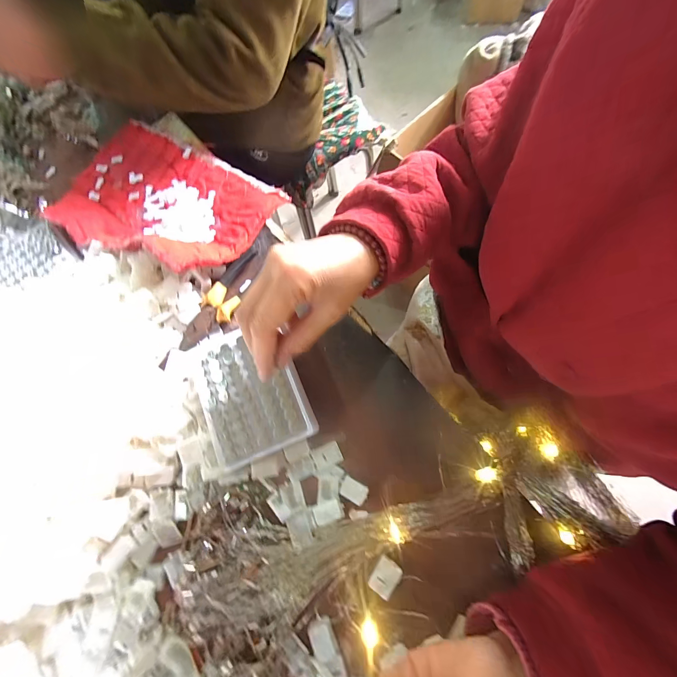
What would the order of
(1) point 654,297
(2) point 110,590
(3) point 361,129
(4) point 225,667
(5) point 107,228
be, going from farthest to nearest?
(3) point 361,129 → (5) point 107,228 → (2) point 110,590 → (4) point 225,667 → (1) point 654,297

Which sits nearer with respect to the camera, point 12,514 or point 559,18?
point 559,18

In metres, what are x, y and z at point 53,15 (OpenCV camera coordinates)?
(-0.316, -0.357, 0.340)

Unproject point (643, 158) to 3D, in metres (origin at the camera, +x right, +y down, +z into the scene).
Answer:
(0.160, -0.094, 0.160)

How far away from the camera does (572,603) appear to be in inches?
7.98

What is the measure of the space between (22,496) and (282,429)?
9.64 inches

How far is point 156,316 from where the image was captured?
338mm

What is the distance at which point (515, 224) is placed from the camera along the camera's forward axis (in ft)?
0.767

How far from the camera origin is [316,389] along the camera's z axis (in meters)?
0.321

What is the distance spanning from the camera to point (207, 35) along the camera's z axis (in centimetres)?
38.0

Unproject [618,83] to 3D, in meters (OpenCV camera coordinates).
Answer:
(0.141, -0.128, 0.155)

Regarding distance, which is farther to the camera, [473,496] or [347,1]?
[347,1]

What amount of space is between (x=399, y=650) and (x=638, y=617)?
17.4 cm

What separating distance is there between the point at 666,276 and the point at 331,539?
0.936 ft

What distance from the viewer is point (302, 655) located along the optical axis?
0.855ft

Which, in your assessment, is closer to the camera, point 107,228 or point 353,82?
point 107,228

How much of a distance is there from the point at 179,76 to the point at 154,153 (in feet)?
0.353

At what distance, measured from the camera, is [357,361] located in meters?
0.335

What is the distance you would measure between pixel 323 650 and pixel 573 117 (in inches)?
16.71

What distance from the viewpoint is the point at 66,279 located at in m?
0.375

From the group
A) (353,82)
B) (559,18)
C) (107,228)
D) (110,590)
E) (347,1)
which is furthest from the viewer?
(347,1)

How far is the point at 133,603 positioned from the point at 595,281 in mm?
447

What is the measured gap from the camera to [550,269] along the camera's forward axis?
22.3 cm
